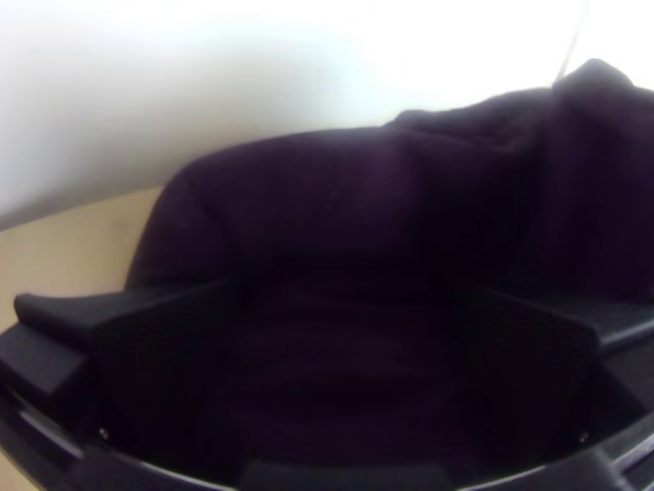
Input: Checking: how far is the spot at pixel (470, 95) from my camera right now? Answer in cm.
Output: Roughly 41.1 cm
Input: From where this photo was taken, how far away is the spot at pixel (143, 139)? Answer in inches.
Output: Roughly 10.6 in
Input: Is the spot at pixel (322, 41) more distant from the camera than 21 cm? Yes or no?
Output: Yes
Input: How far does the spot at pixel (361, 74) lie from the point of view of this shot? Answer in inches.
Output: Roughly 14.4 in
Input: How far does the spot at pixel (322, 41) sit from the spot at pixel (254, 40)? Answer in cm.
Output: Roughly 8.1 cm
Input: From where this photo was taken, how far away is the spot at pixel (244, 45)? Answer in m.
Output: Roughly 0.300 m
